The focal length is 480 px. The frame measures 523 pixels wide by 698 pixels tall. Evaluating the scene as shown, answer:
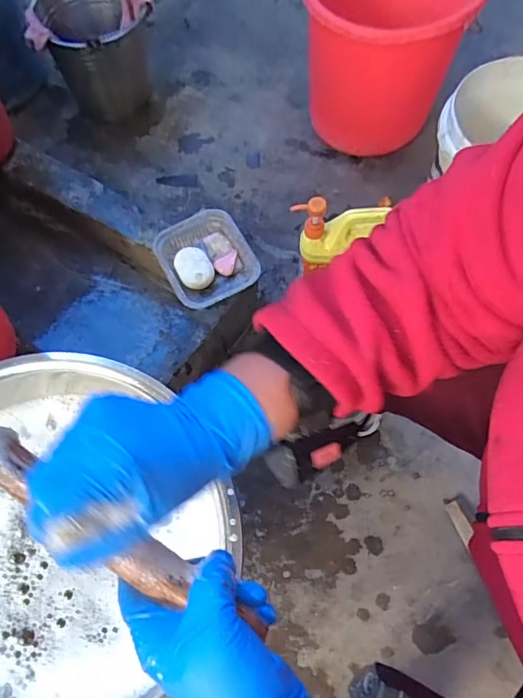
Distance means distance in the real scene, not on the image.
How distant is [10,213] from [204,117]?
0.506m

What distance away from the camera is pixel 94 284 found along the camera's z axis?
39.41 inches

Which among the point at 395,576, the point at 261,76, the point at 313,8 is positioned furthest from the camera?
the point at 261,76

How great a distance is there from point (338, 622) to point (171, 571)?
0.562 metres

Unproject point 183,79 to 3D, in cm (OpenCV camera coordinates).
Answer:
(-19.8, -63.8, 130.3)

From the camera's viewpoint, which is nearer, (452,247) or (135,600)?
(135,600)

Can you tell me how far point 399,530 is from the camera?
776 mm

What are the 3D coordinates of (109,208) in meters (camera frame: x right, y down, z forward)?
(-0.291, -0.252, 0.949)

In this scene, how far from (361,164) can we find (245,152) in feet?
0.869

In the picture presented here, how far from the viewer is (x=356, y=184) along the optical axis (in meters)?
1.143

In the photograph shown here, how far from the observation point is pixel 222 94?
1.290 m

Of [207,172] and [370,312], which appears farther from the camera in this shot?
[207,172]

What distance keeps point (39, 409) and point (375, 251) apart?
0.407m

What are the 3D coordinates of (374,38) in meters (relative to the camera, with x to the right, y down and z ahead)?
(0.183, -0.500, 0.916)

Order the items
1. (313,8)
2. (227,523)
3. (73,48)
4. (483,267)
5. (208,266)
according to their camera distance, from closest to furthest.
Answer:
1. (483,267)
2. (227,523)
3. (208,266)
4. (313,8)
5. (73,48)

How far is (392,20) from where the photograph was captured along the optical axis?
1.129 meters

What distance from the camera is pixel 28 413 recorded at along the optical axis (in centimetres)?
53.3

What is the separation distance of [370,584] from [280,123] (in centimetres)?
104.8

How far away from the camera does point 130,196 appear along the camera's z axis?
114.5cm

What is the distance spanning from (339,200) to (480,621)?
2.835ft

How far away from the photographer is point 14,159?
1.027m

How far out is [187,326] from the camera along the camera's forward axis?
2.734 feet

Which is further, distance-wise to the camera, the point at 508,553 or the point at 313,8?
the point at 313,8
